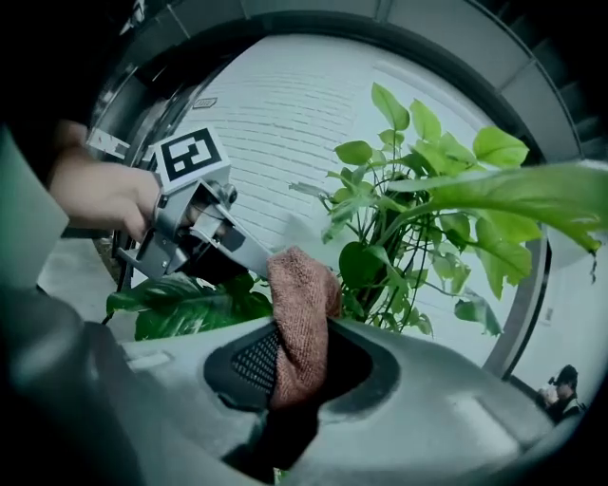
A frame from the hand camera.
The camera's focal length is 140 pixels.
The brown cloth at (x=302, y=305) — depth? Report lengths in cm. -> about 8.2 cm
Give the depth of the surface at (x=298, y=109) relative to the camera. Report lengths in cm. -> about 69.2 cm
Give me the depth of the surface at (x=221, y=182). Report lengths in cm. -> about 14.4 cm
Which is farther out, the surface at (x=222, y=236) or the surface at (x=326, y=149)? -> the surface at (x=326, y=149)
